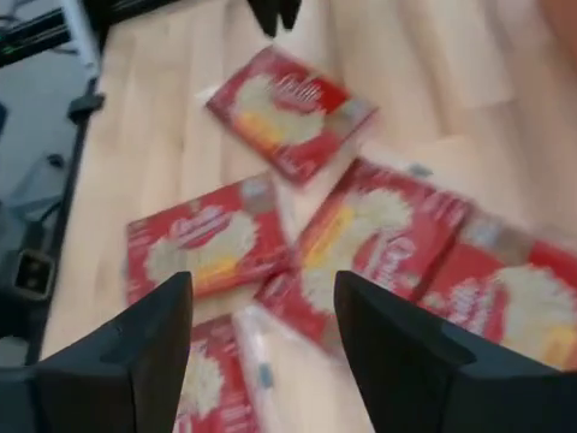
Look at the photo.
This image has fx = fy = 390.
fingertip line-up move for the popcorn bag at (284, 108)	Right 1.7 in, then up 0.8 in
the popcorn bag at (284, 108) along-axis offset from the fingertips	12.7 in
